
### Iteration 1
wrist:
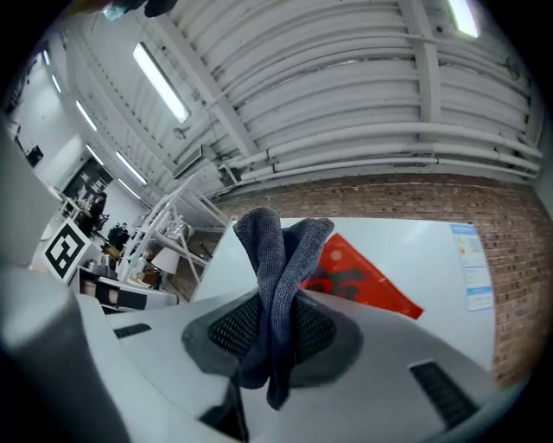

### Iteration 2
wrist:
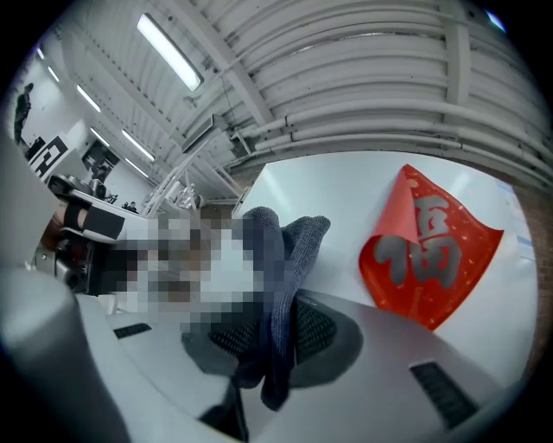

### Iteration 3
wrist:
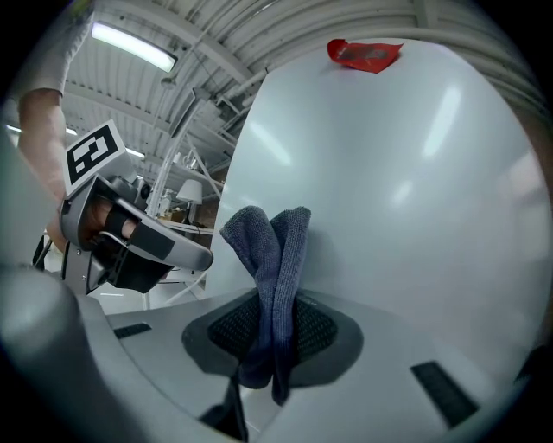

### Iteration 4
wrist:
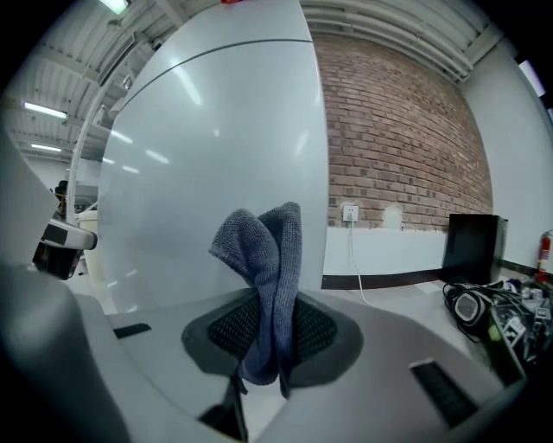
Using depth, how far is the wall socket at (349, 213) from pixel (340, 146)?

391 millimeters.

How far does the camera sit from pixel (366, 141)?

626 millimeters.

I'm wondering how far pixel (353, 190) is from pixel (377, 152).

311 millimeters.

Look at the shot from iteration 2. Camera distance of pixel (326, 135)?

970 millimeters.

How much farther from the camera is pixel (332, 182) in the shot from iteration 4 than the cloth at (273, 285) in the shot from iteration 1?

580 millimeters.

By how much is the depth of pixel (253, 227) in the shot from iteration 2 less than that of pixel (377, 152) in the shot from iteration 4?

515 millimeters.

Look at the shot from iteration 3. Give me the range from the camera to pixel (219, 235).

200 millimeters.

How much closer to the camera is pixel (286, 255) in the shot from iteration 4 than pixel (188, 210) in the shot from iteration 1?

1192 millimeters.

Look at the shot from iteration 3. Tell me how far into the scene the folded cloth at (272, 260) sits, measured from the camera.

94 millimeters.

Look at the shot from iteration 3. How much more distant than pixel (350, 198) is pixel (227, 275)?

68 millimeters.

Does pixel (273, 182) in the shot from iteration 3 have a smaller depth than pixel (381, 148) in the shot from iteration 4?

Yep.

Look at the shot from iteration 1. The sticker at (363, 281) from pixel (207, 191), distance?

2431 millimeters.

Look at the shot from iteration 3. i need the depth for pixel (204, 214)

1608 millimeters.

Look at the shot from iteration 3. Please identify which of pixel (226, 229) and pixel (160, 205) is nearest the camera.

Pixel (226, 229).

